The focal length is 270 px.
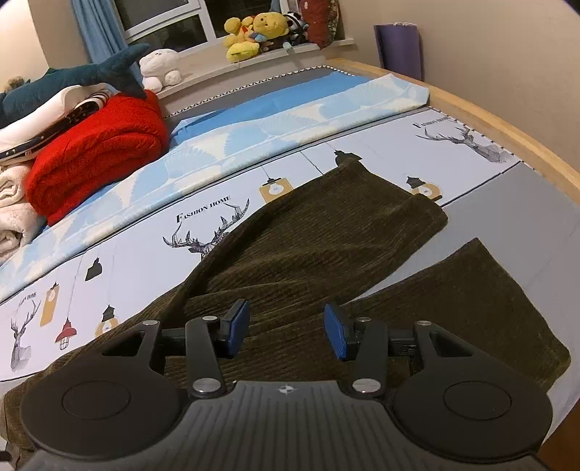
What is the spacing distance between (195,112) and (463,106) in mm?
1014

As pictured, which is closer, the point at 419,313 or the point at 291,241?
the point at 419,313

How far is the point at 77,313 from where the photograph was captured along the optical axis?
419mm

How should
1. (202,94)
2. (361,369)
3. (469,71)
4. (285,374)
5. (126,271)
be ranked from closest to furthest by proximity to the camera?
(361,369), (285,374), (126,271), (469,71), (202,94)

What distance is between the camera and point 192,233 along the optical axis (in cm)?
49.1

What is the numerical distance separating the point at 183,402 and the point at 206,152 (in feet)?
2.437

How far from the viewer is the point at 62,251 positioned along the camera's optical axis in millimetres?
581

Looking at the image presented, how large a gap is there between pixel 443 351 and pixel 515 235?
0.394 meters

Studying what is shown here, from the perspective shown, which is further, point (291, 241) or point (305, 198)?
point (305, 198)

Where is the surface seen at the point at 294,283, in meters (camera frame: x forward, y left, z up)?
(0.350, -0.009, -0.052)

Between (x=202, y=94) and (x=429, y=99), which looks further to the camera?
(x=202, y=94)

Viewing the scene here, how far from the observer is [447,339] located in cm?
7.5

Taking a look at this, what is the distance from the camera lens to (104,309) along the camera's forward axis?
0.410 m

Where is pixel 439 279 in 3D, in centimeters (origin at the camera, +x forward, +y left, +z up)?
(30.1, -18.8, -4.5)

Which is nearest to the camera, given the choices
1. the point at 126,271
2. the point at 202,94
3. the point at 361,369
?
the point at 361,369

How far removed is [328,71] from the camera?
106.7 cm

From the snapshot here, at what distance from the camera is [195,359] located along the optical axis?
0.068 meters

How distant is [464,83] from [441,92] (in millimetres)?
419

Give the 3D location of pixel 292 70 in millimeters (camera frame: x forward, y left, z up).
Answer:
(1154, -23, 857)

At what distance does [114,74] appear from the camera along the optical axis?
66.6 cm

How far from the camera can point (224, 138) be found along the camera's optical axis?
0.738 metres

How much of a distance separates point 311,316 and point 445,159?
41.9cm

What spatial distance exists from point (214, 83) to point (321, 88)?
53.8cm
